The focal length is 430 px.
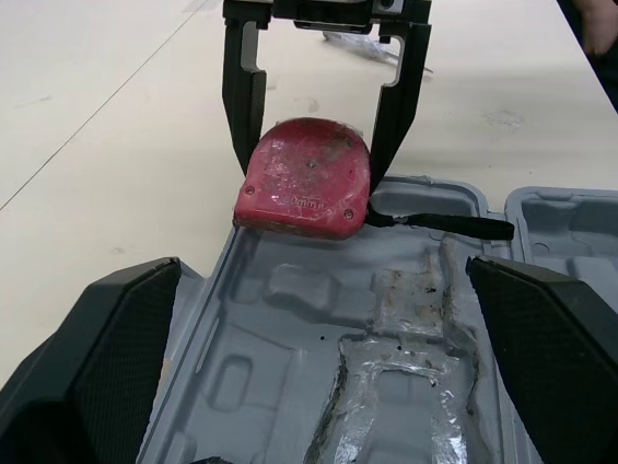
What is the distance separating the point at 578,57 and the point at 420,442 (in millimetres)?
337

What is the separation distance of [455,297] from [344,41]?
0.302 meters

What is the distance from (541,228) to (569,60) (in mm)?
211

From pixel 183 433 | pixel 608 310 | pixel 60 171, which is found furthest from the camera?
pixel 60 171

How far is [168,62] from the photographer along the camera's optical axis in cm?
41.9

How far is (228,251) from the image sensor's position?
0.202 meters

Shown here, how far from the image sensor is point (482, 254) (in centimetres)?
19.7

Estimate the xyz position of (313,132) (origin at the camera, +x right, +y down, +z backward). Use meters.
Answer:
(0.001, -0.045, -0.195)

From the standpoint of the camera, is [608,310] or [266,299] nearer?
[608,310]

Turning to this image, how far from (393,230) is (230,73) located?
10.7 cm

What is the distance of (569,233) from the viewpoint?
211 mm

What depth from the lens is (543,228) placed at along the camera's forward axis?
0.695 ft

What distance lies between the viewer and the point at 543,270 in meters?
0.084

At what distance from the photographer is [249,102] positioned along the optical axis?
19.1 centimetres

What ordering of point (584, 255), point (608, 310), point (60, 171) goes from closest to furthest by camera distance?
1. point (608, 310)
2. point (584, 255)
3. point (60, 171)

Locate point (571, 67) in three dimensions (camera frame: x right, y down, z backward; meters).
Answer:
(0.203, -0.128, -0.337)

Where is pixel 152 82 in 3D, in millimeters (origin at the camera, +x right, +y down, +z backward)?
(-147, -140, -393)

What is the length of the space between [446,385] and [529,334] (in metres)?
0.099

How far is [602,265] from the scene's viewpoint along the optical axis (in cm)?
18.7

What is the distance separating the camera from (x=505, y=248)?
0.642ft

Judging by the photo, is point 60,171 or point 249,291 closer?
point 249,291
